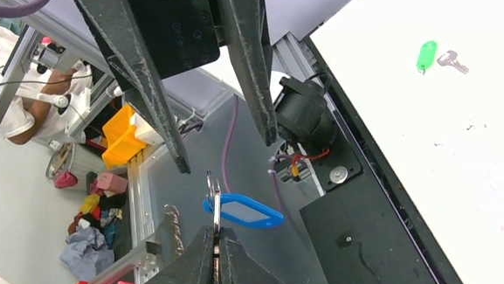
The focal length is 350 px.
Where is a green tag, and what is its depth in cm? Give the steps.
Location: (427, 55)
Endpoints: (422, 71), (431, 41)
Size in the image = √((431 - 422)² + (71 - 41)²) = 31 px
Actual size ≈ 5.0 cm
Depth = focal length × actual size / size in the image = 350 × 5.0 / 31 = 56.5 cm
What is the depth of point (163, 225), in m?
0.816
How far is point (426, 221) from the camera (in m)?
0.452
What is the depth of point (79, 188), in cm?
273.5
